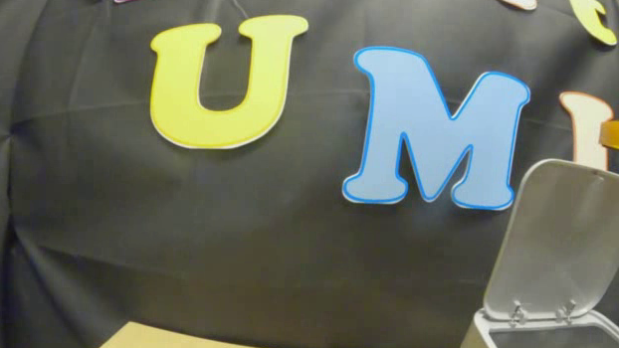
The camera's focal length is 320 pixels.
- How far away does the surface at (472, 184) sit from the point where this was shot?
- 58.3 centimetres
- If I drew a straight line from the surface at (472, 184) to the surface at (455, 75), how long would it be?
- 25.8 centimetres
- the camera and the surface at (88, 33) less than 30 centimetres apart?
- no
